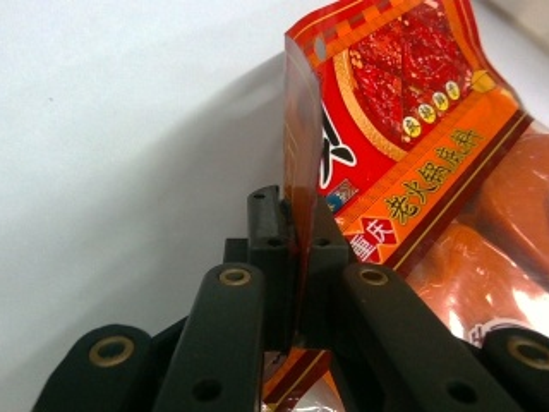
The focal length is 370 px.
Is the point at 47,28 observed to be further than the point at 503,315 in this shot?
Yes

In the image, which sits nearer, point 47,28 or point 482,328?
point 482,328

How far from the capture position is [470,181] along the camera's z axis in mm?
138

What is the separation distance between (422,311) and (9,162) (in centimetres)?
12.6

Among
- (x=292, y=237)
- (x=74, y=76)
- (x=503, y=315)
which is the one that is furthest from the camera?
(x=74, y=76)

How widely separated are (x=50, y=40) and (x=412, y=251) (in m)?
0.154

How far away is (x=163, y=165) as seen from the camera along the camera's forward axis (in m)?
0.128

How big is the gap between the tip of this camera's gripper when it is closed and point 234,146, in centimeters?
4.2

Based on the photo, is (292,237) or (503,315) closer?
(292,237)

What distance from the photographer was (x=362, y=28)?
0.491ft

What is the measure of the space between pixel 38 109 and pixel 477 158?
161 millimetres

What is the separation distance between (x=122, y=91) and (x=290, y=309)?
105 mm

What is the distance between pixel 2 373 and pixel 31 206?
0.156 feet

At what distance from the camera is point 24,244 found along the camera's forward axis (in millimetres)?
105

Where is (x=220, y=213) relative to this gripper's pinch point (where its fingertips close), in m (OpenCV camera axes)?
(-0.020, -0.005, 0.012)

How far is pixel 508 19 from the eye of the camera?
0.223 metres

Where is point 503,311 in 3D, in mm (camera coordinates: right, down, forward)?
(65, 30, 110)

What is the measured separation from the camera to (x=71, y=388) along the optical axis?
0.157 feet

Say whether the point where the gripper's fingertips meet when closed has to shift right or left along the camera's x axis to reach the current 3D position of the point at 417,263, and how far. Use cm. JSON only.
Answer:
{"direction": "right", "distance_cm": 4.2}

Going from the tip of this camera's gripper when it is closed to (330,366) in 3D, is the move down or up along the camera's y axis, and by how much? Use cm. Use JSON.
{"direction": "down", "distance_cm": 2.8}

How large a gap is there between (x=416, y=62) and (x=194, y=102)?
0.317 ft

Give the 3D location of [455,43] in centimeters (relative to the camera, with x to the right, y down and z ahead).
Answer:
(8.4, -7.6, 17.9)

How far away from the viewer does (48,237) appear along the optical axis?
0.353 feet

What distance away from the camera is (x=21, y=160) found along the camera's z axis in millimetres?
116

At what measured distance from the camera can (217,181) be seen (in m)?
0.131

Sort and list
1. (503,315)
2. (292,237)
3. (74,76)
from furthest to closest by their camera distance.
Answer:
(74,76) > (503,315) > (292,237)

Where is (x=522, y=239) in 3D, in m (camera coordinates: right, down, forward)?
(0.080, 0.011, 0.127)
